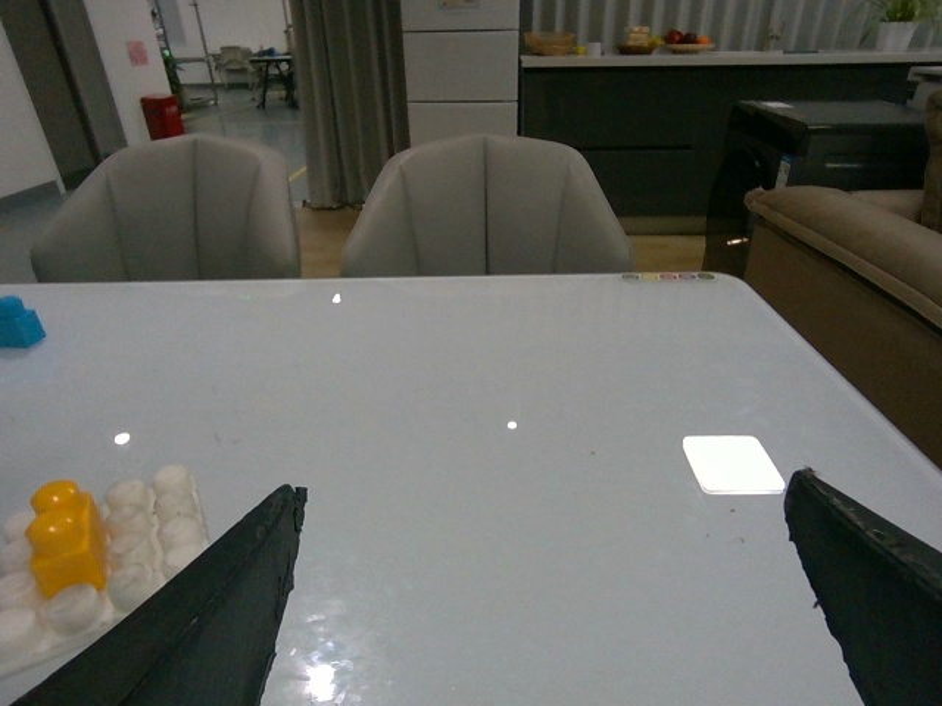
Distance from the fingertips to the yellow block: 376 mm.
